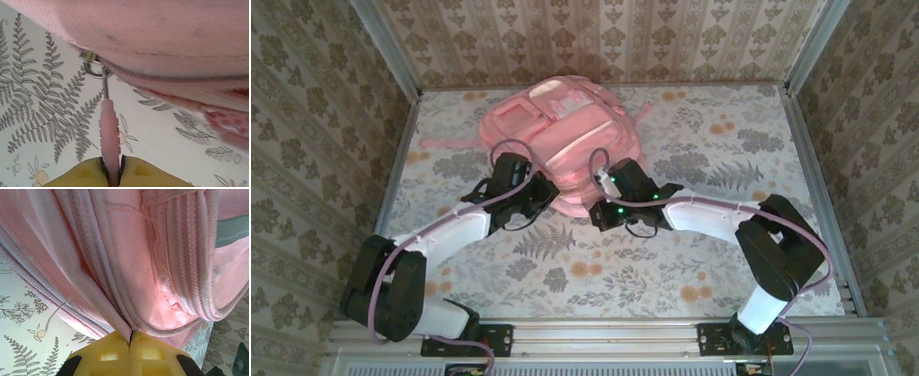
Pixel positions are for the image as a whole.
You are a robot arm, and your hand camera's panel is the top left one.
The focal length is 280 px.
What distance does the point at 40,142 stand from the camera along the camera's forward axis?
195 millimetres

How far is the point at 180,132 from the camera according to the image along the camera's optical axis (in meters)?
0.152

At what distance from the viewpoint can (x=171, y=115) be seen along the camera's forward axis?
154mm

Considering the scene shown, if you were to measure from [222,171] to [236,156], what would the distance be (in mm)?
10

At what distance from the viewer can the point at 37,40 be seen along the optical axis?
198mm

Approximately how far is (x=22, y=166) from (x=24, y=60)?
0.077m

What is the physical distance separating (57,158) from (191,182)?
0.088 m

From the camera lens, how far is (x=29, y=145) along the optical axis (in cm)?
19.9

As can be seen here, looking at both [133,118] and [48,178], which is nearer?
[133,118]

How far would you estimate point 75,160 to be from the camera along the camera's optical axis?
0.182 metres

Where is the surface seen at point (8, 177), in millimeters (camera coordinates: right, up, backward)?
(-87, -62, -209)

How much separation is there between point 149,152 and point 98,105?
41 millimetres

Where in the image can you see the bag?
(178, 4)

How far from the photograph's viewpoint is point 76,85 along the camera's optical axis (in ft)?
0.596

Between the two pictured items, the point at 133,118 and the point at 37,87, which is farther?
the point at 37,87

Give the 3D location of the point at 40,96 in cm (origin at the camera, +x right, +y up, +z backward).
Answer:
(-6.0, -0.2, -19.5)

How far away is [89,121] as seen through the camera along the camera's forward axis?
17.7cm
